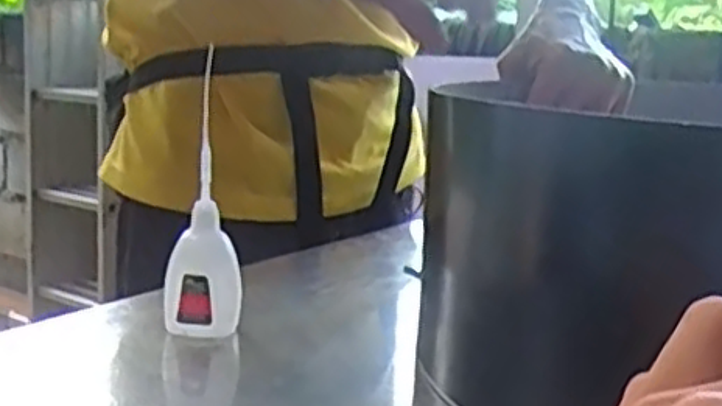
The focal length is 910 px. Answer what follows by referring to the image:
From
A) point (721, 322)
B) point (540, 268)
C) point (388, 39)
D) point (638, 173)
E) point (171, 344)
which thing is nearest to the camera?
point (721, 322)

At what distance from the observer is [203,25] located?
2.547ft

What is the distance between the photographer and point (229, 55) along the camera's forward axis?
76.1 centimetres

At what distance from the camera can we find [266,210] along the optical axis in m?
0.795

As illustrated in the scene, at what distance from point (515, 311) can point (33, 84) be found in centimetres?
222.5

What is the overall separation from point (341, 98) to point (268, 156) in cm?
9.8

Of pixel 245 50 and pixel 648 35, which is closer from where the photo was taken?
pixel 245 50

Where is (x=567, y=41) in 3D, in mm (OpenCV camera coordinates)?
(147, -116, 650)

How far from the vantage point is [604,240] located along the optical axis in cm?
45.5

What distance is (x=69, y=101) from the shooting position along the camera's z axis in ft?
8.034

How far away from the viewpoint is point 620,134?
0.432 metres

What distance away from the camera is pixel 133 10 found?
30.66 inches

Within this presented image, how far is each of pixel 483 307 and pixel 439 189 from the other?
6.8 cm

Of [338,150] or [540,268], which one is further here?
[338,150]

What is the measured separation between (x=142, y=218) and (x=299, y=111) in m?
0.168

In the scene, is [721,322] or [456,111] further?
[456,111]

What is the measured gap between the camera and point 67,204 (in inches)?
94.59

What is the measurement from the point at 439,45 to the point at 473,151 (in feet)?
1.380

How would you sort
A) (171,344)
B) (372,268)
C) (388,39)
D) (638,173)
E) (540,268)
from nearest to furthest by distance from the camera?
(638,173), (540,268), (171,344), (372,268), (388,39)

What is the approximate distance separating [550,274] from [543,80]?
22.2 centimetres

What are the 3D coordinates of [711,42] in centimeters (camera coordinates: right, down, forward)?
(71.0, -32.4, 184.7)

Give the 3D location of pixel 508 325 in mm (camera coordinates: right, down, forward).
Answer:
(79, 66, 489)

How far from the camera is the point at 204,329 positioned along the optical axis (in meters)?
0.531
